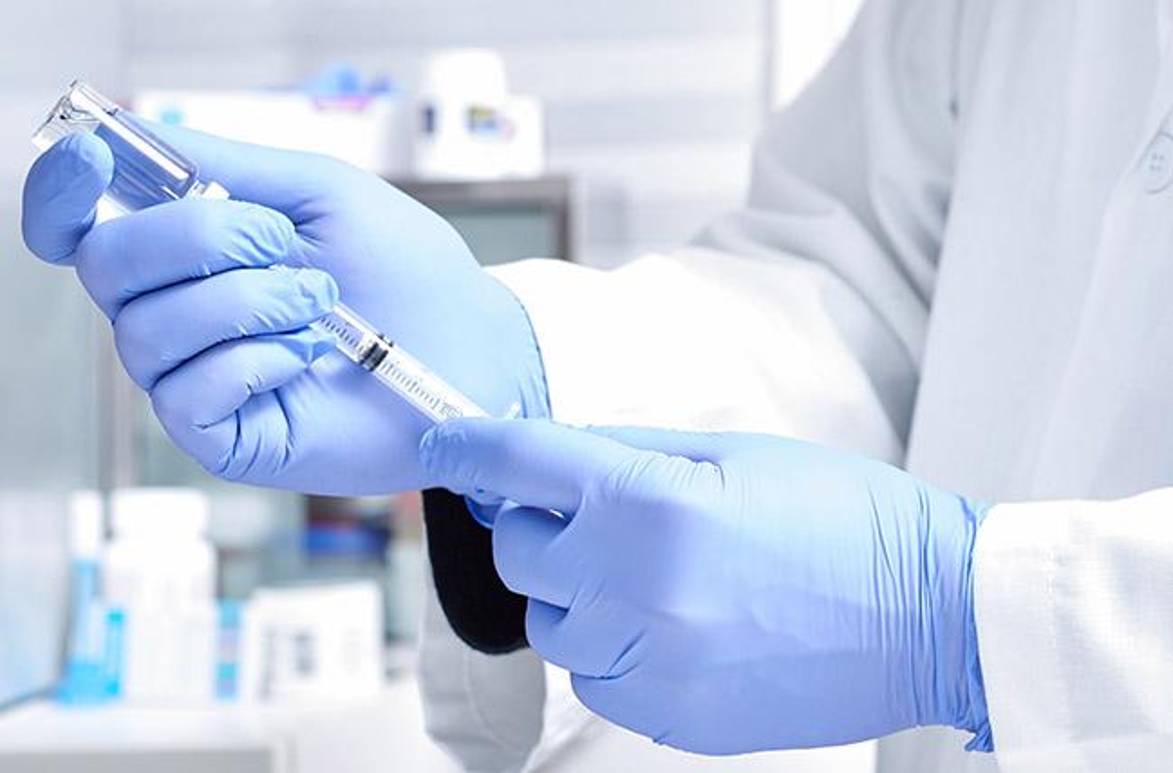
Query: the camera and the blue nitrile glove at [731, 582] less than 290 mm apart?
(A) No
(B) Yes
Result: A
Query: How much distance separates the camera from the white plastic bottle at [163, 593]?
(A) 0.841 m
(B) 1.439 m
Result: B
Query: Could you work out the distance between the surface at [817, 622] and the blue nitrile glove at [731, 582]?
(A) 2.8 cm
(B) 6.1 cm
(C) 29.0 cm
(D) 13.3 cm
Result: A
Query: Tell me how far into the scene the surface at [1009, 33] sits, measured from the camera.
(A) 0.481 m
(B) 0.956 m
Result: B
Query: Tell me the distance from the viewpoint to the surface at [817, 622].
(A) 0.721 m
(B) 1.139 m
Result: A
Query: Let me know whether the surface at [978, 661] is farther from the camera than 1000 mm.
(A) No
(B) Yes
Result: A
